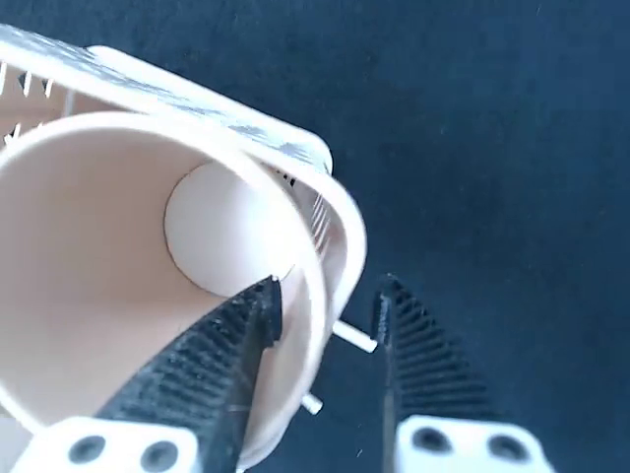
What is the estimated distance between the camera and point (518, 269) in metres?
0.253

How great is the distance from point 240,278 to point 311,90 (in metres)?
0.107

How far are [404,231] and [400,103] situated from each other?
2.73 inches

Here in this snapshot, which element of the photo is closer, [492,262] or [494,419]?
[494,419]

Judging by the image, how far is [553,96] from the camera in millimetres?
241

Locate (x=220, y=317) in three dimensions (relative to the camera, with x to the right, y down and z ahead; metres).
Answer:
(-0.023, 0.022, 0.113)

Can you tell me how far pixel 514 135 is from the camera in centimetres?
24.4

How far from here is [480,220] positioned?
0.250 m

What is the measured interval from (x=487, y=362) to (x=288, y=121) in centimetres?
17.8

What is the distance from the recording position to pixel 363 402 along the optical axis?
0.262 meters

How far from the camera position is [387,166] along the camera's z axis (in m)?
0.246

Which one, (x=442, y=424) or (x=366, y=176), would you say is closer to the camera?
(x=442, y=424)

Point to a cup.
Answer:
[98,296]

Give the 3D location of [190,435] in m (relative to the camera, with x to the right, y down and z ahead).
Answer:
(-0.021, 0.035, 0.078)

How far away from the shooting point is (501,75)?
0.787ft

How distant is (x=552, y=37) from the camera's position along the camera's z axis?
0.238m

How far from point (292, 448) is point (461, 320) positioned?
124mm
